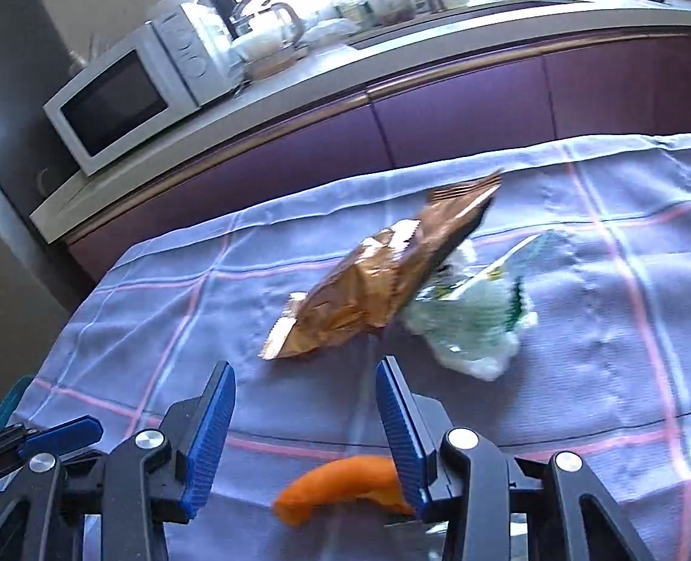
By my estimate, the gold bag @ (379, 283) is 18.8 centimetres from the camera.
The distance between the lens and the orange peel @ (336, 486) is 14.2 centimetres.
In this image, the depth of the spot at pixel (265, 420) is roughly 20.4 centimetres.
